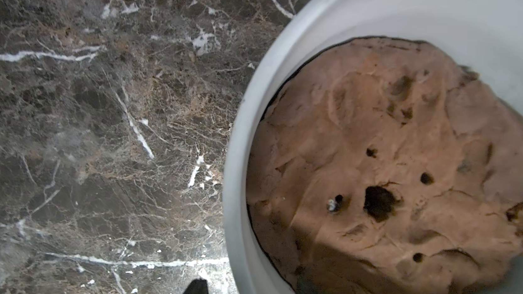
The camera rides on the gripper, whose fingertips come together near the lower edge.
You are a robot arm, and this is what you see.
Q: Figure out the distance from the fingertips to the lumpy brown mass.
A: ~10.1 cm
